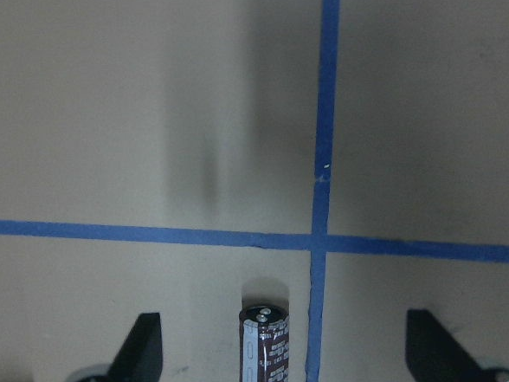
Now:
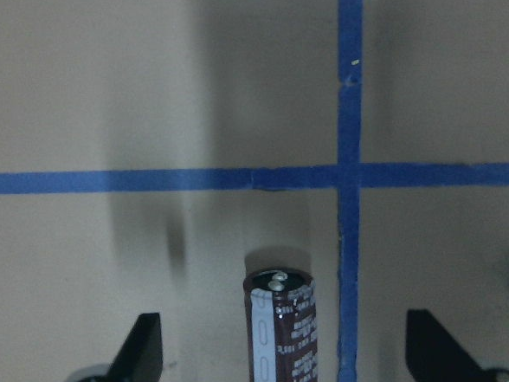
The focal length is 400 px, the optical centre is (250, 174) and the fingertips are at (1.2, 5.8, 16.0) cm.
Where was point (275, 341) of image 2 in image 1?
[258, 357]
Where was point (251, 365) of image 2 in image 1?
[241, 373]
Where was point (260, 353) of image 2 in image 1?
[248, 365]
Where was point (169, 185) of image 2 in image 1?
[192, 240]
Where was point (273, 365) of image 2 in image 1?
[255, 373]
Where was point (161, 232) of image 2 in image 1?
[184, 273]
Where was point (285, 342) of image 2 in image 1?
[265, 358]
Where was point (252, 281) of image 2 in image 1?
[245, 313]
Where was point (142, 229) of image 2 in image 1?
[171, 270]
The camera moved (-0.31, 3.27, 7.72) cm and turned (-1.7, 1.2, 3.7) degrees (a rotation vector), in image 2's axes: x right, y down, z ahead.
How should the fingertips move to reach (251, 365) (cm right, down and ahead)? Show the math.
Match in image 1: (241, 373)
Lens distortion: small
Without the rotation = (241, 373) rotated by (1.7, -1.2, -3.7) degrees = (245, 359)
Disparity in x = 245 − 251 = -6 px, too small to triangulate
Depth by eye ≈ 17.1 cm
Right of the camera = (x − centre x) × depth / focal length = (251 − 250) × 17.1 / 400 = 0.0 cm
Down from the camera = (y − centre y) × depth / focal length = (365 − 174) × 17.1 / 400 = 8.2 cm
From the fingertips = (right, down, depth) − fingertips = (0.0, 8.2, 17.1) − (1.2, 5.8, 16.0) = (-1.2, 2.4, 1.1) cm
Between the fingers? no
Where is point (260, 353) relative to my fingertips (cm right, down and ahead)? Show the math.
Match in image 1: (248, 365)
Lens distortion: small
Without the rotation = (248, 365) rotated by (1.7, -1.2, -3.7) degrees = (251, 351)
Disparity in x = 251 − 260 = -9 px, too small to triangulate
Depth by eye ≈ 16.6 cm
Right of the camera = (x − centre x) × depth / focal length = (260 − 250) × 16.6 / 400 = 0.4 cm
Down from the camera = (y − centre y) × depth / focal length = (353 − 174) × 16.6 / 400 = 7.4 cm
From the fingertips = (right, down, depth) − fingertips = (0.4, 7.4, 16.6) − (1.2, 5.8, 16.0) = (-0.8, 1.6, 0.6) cm
Between the fingers? maybe
